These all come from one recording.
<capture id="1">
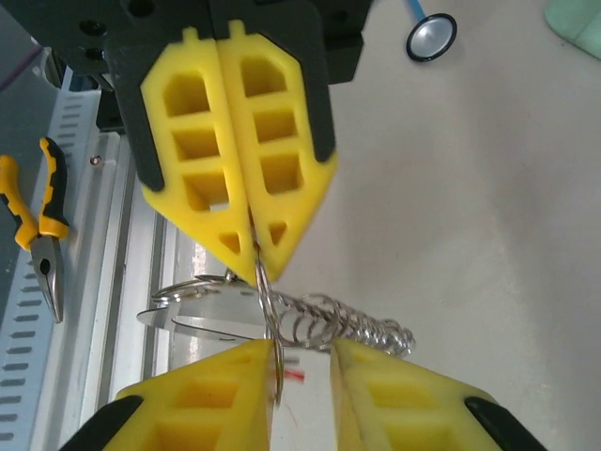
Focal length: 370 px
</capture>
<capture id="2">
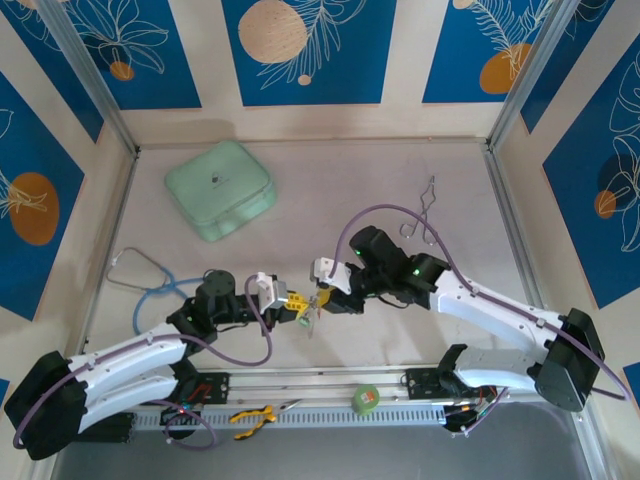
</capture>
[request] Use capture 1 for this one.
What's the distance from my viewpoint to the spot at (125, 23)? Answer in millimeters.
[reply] Approx. 99 mm.
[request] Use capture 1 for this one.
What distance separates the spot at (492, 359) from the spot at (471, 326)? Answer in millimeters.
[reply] Approx. 23 mm.
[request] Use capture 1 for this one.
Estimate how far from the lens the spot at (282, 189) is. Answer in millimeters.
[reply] Approx. 104 mm.
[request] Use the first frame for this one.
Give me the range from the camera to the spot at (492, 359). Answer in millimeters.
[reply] Approx. 241 mm.
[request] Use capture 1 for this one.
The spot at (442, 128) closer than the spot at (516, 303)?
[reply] No.
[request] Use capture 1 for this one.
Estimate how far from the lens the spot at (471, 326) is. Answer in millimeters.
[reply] Approx. 250 mm.
